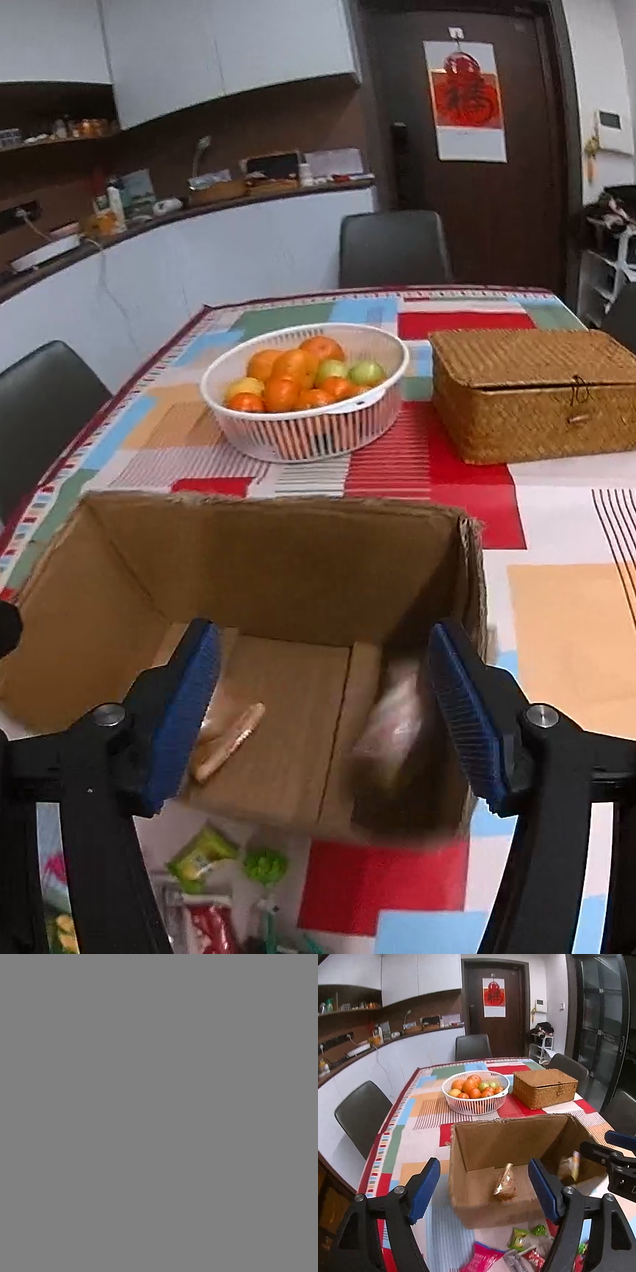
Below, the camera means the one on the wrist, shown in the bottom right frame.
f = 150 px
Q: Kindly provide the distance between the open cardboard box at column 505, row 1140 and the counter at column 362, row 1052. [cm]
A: ~140.4 centimetres
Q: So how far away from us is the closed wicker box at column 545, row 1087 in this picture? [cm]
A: ~48.7 centimetres
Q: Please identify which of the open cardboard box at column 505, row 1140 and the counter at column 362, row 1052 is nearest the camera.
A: The open cardboard box
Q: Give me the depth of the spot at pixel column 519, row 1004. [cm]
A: ~187.4 centimetres
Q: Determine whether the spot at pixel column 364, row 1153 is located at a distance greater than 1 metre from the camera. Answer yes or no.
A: No
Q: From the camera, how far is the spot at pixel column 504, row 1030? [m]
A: ~2.132 metres
